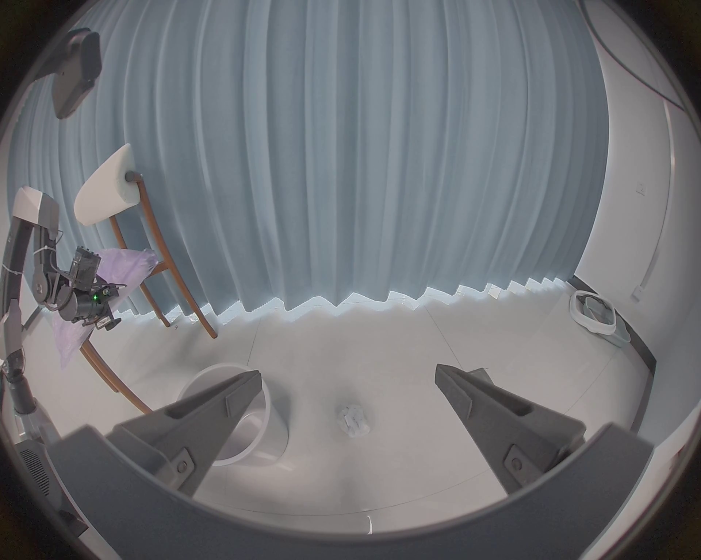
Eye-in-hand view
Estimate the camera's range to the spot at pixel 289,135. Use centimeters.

~50.0 cm

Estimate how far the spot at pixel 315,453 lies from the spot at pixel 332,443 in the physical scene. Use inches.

~2.1 in

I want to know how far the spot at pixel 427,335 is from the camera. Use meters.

~0.731 m

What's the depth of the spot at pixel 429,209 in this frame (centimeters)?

~66.6 cm

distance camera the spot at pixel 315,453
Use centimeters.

~39.0 cm

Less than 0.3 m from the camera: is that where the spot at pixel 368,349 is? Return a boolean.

false

